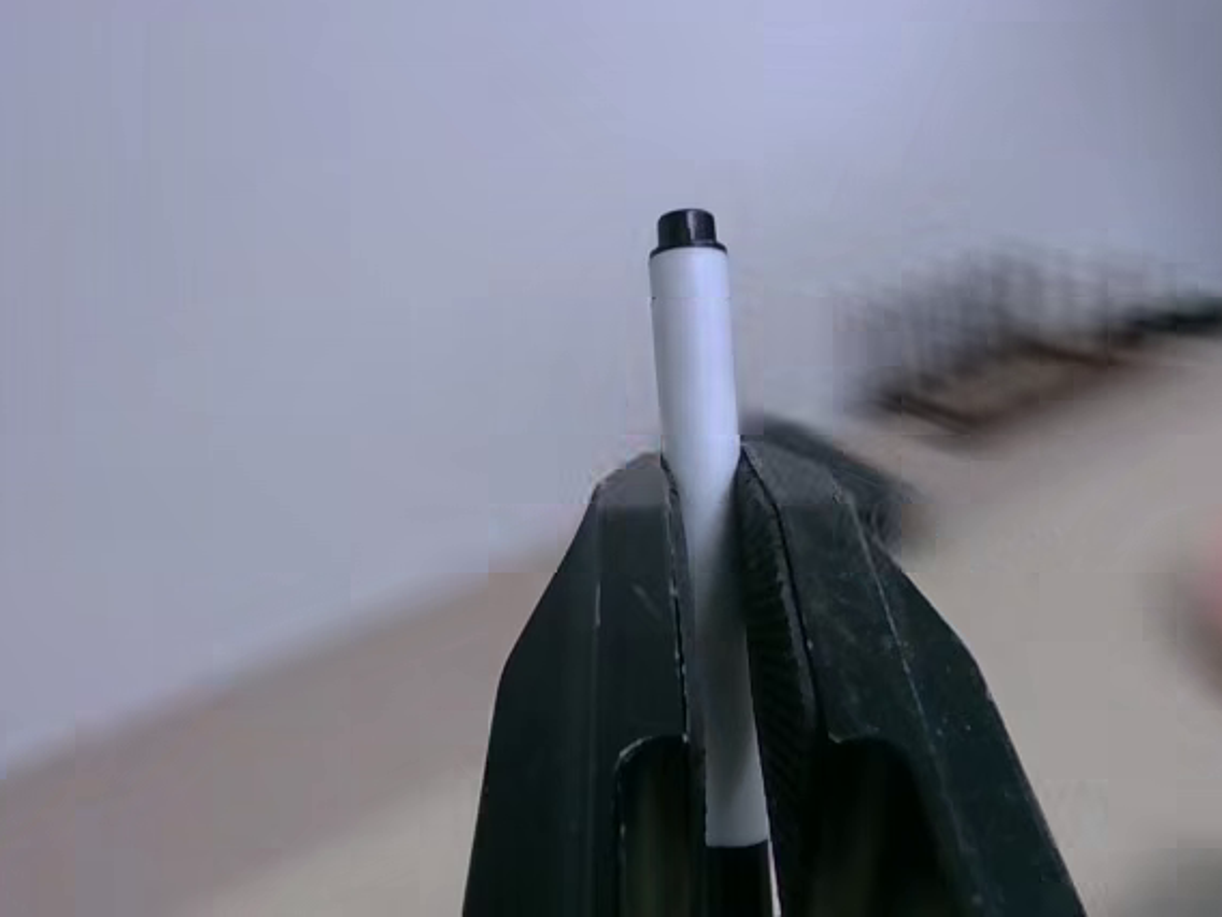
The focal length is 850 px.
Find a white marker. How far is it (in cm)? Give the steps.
Pixel: (691, 283)
Edge pixels: (684, 212), (729, 847)
Size in pixels = sqrt((729 - 684)**2 + (847 - 212)**2) = 637 px
Real size ~ 6.9 cm
Depth = focal length * real size / size in pixels = 850 * 6.9 / 637 = 9.2 cm
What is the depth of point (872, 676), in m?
0.06
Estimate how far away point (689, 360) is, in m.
0.09
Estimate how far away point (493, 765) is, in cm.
6.0
